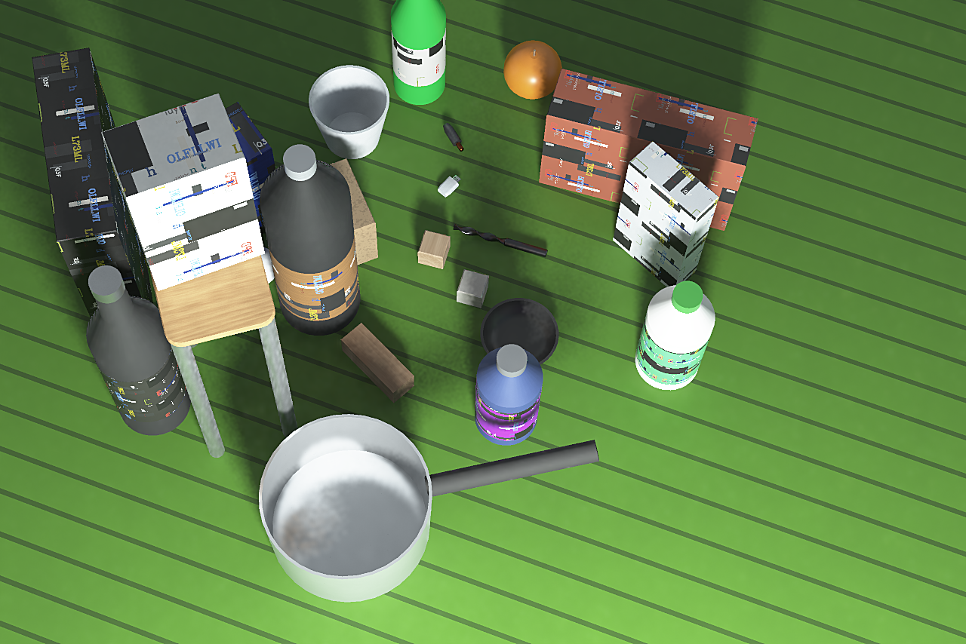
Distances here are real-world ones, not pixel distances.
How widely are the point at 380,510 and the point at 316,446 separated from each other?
94 mm

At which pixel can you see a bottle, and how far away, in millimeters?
[135, 357], 1634 millimeters

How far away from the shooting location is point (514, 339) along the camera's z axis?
1861 millimetres

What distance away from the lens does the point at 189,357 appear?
156.2cm

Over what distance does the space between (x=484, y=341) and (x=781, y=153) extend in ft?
1.380

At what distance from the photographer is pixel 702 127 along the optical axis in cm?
180.8

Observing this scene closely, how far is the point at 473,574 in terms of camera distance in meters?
1.758

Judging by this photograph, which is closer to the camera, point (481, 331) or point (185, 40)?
point (481, 331)

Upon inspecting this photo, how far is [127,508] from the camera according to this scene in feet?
5.831

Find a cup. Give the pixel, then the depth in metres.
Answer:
[349, 109], 1.967 metres

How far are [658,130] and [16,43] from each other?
2.504ft

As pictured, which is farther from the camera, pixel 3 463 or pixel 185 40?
pixel 185 40

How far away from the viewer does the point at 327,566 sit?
5.752 feet

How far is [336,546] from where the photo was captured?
1.762 meters

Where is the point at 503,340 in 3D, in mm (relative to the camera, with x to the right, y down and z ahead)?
(22, 20, 1860)

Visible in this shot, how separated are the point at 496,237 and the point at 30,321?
1.689 ft

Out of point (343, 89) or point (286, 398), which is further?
point (343, 89)

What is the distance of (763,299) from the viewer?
74.50 inches

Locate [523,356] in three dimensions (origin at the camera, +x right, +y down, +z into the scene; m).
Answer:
(0.040, 0.034, 1.686)
